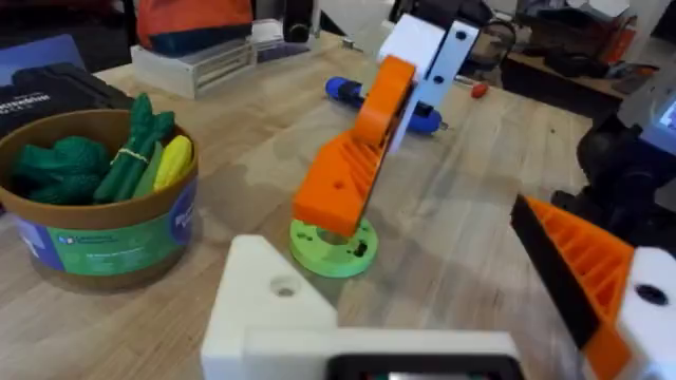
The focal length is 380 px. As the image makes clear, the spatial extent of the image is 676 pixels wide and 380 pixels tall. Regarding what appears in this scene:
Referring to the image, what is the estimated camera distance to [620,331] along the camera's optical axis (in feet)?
0.34

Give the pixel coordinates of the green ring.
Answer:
[333, 249]

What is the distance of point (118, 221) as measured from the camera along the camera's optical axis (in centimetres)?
26.0

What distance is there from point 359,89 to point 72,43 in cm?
132.9

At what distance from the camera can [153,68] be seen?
0.58 meters

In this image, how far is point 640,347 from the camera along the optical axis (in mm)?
97

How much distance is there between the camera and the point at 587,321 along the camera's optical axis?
11.6 cm

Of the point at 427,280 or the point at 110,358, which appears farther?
the point at 427,280

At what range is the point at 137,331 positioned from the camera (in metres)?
0.29

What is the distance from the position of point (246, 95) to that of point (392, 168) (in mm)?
277

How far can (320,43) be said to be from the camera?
3.024 feet

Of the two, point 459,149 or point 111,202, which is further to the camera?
point 459,149

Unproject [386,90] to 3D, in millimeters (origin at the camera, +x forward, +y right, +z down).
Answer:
(218, 29, -59)

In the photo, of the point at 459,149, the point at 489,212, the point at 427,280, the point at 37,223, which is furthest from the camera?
the point at 459,149

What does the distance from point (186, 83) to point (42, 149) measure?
0.31m

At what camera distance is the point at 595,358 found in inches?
4.36

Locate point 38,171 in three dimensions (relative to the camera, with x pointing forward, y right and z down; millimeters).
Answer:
(289, -223, -17)

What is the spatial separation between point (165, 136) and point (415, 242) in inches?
10.68
